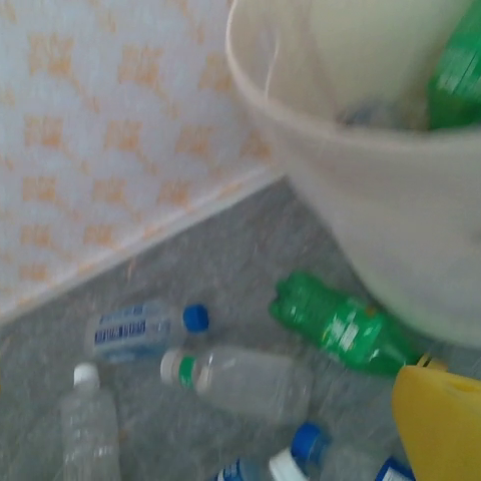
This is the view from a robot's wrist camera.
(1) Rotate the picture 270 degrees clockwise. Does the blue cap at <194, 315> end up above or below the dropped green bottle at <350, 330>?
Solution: below
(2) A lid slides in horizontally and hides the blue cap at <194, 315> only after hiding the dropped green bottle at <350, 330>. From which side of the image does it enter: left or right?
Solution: right
